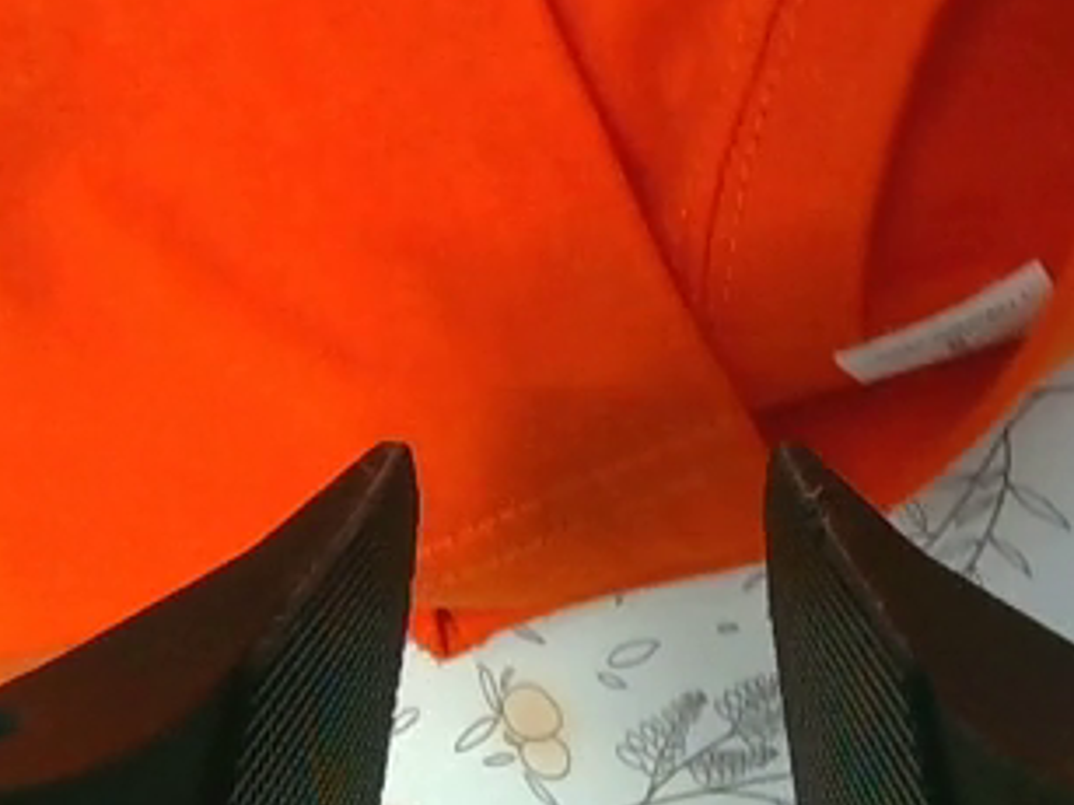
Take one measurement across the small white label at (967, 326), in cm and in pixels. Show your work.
Real span ≈ 2.6 cm
Edge pixels: (852, 380), (1052, 287)
Apparent span = sqrt((1052 - 852)^2 + (380 - 287)^2) = 221 px
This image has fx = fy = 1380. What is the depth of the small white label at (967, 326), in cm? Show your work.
Depth = focal length * real span / apparent span = 1380 * 2.6 / 221 = 16.2 cm
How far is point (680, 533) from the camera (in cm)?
17.5
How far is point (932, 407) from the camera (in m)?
0.165
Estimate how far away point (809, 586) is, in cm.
11.6
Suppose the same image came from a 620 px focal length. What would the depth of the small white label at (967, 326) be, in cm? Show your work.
Depth = focal length * real span / apparent span = 620 * 2.6 / 221 = 7.3 cm
